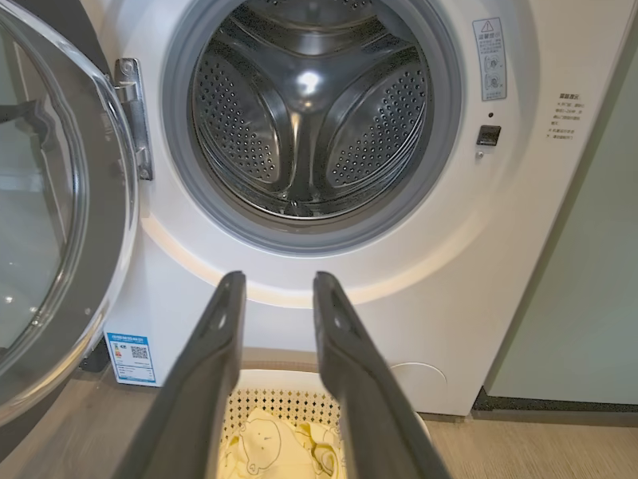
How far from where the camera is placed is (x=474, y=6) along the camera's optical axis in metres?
0.38

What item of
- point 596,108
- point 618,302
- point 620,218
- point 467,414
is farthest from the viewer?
point 467,414

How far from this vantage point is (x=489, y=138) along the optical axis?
0.45 meters

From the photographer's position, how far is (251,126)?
17.91 inches

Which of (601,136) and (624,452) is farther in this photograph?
(624,452)

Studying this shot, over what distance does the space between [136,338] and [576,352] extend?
655mm

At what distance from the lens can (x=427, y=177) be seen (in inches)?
18.45

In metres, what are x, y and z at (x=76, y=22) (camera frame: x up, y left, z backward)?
(0.196, 0.217, -0.323)

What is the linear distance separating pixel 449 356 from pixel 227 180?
1.335ft

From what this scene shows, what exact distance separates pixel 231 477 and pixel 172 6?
0.58 m

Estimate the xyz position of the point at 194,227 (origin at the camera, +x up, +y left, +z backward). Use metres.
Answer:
(0.015, 0.163, -0.507)

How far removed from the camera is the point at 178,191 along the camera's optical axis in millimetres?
481

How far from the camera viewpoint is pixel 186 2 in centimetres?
37.4

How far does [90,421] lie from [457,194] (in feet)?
2.21

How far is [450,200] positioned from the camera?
484 mm

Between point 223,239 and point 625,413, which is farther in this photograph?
point 625,413

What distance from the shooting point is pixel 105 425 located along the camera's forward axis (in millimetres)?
626

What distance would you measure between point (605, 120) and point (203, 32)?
0.42 m

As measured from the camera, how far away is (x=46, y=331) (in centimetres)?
31.6

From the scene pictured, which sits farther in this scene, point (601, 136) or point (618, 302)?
point (618, 302)

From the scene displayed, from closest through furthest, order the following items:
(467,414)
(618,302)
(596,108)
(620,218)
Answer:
(596,108)
(620,218)
(618,302)
(467,414)

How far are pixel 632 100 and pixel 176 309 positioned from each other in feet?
1.96

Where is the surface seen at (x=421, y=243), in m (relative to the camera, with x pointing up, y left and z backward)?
(-0.006, -0.130, -0.514)
